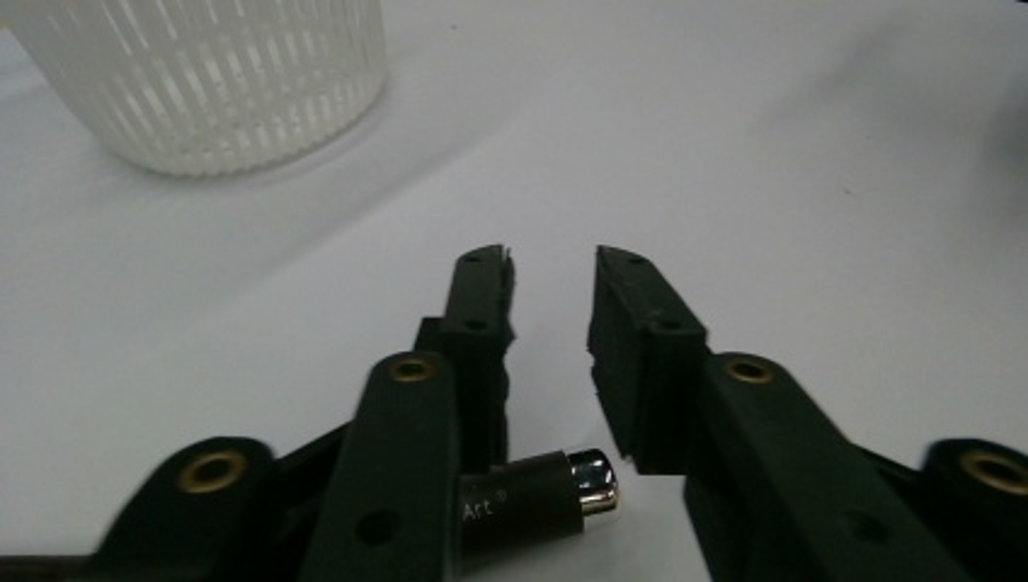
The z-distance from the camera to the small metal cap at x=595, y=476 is 11.8 centimeters.
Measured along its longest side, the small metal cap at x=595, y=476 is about 1.4 centimeters.
